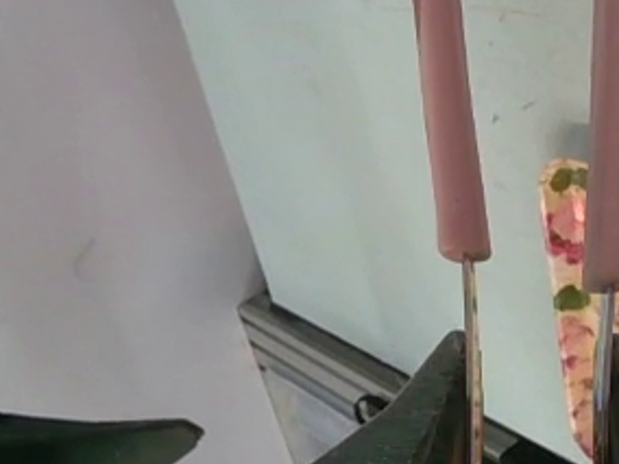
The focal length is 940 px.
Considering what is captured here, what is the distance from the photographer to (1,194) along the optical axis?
82.4 centimetres

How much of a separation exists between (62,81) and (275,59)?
0.223 meters

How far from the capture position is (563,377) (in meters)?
0.566

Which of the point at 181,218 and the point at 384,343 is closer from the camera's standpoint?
the point at 384,343

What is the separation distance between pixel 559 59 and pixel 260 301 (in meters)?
0.559

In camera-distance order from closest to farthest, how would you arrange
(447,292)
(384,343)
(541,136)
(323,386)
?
(541,136) → (447,292) → (384,343) → (323,386)

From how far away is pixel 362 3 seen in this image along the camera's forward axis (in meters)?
0.564

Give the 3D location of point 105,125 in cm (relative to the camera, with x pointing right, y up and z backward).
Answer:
(-16.4, 9.0, -85.2)

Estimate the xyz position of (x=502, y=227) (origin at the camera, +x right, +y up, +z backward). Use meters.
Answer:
(0.113, 0.003, -0.547)

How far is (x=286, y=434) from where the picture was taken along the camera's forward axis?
1036mm

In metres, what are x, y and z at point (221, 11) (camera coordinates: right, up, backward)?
(-0.059, 0.159, -0.714)

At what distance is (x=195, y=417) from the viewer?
98.5 cm

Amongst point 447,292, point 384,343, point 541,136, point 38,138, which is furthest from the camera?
point 38,138

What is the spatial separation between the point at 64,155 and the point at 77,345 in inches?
6.76

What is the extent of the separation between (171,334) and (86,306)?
0.090 metres

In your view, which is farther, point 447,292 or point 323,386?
point 323,386

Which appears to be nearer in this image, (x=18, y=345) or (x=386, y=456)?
(x=386, y=456)

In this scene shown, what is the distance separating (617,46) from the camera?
0.369 ft

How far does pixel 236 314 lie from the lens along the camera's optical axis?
980mm

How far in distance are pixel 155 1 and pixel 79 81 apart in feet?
0.304

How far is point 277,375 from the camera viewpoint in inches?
38.18

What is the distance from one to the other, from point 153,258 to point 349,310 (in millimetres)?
224

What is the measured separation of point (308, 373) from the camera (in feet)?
2.961
